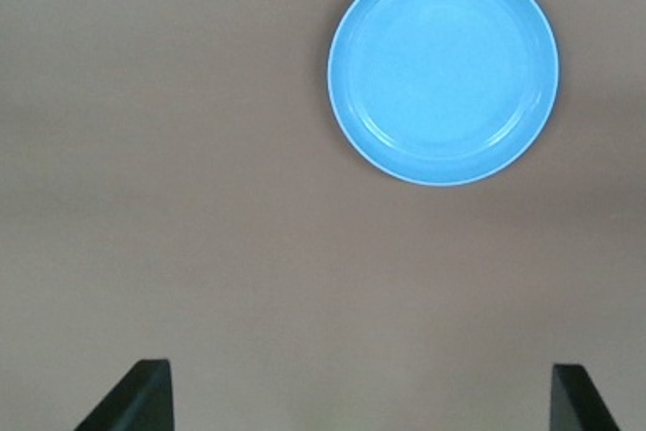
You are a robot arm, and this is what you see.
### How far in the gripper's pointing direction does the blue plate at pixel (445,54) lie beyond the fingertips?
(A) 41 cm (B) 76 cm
(A)

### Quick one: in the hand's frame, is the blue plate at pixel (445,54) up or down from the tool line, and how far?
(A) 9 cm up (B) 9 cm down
(A)

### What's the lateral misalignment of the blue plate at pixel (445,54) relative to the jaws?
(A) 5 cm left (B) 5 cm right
(B)

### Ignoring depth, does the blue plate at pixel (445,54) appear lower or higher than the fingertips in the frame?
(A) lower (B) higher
(B)

